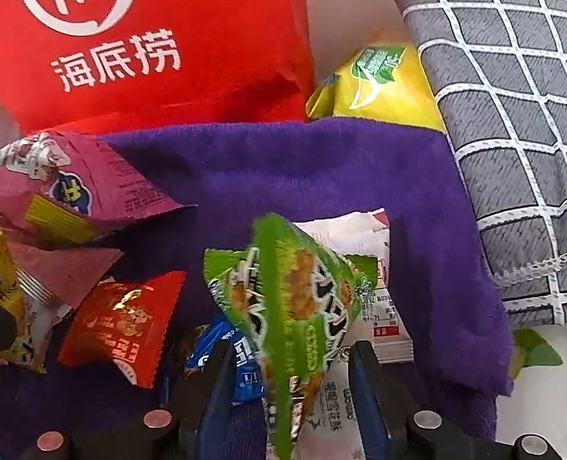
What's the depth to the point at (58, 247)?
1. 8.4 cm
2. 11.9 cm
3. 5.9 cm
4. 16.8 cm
4
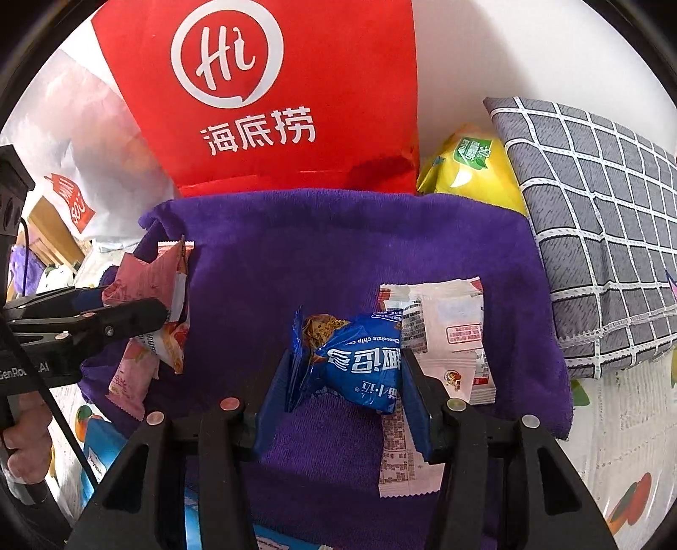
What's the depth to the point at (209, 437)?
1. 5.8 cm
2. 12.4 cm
1
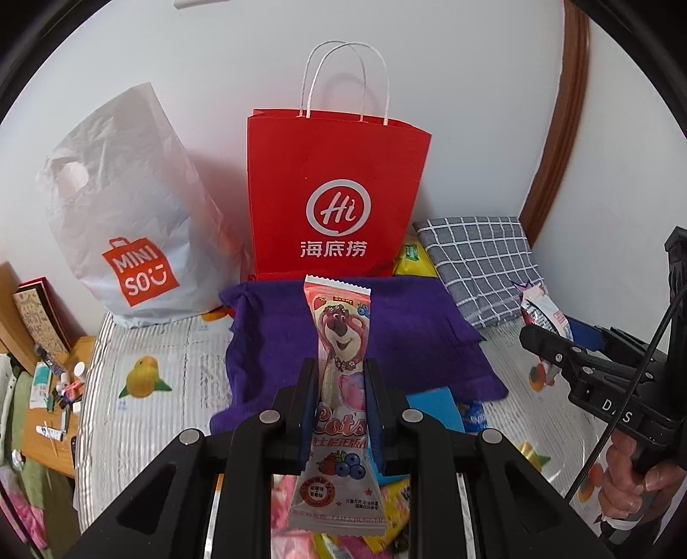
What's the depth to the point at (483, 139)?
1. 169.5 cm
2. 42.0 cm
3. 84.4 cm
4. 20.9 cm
2
